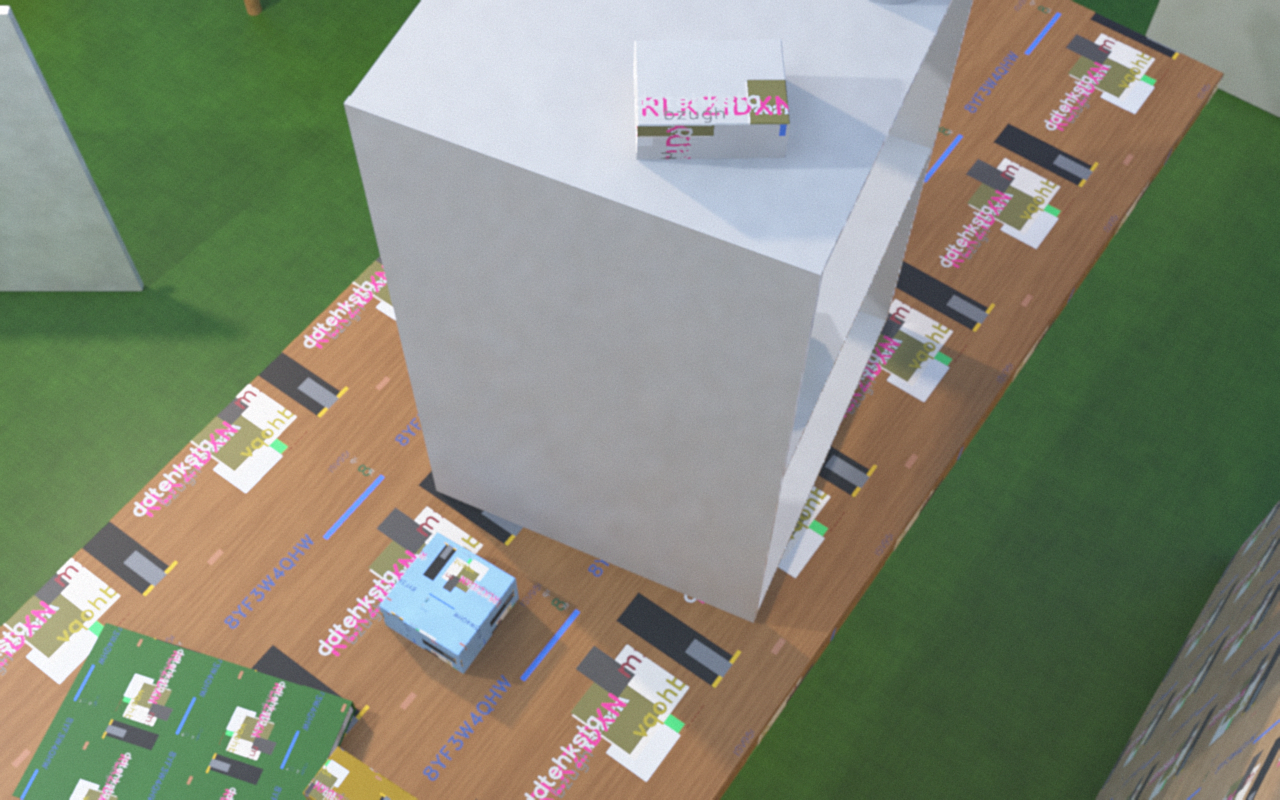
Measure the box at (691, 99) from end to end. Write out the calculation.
Real size ≈ 9.1 cm
Opposite edges: (635, 100), (787, 98)
Size in pixels = √((787 - 635)² + (100 - 98)²) = 152 px
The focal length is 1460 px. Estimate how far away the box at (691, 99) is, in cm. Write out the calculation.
Depth = focal length × real size / size in pixels = 1460 × 9.1 / 152 = 87.4 cm
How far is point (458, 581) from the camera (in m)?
1.262
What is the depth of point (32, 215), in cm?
234.5
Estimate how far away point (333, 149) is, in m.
2.696
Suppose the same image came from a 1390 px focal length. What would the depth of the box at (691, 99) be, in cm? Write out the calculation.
Depth = focal length × real size / size in pixels = 1390 × 9.1 / 152 = 83.2 cm
